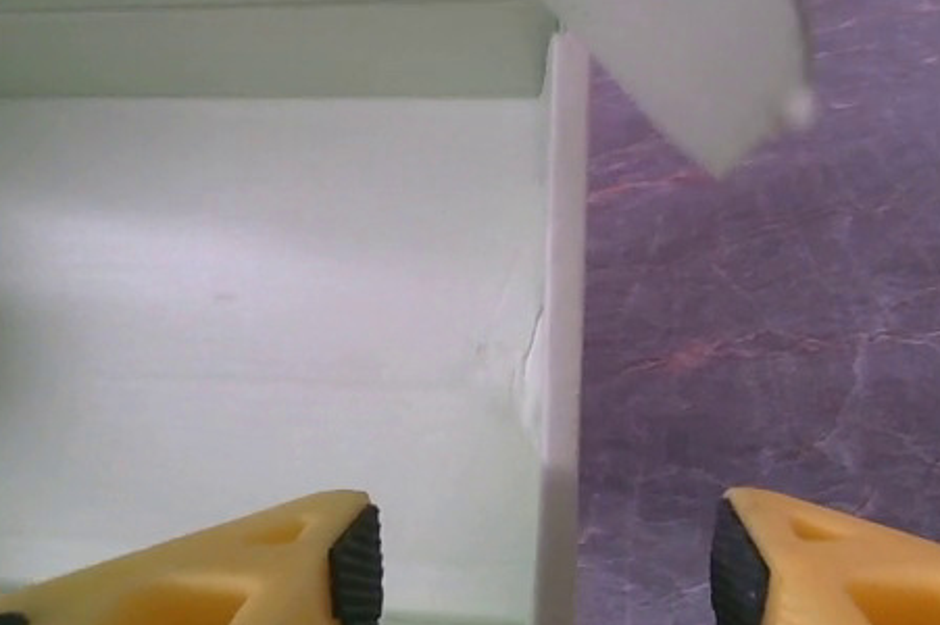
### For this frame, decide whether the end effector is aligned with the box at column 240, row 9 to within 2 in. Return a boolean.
false

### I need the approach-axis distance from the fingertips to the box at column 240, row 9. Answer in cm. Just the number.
6.8

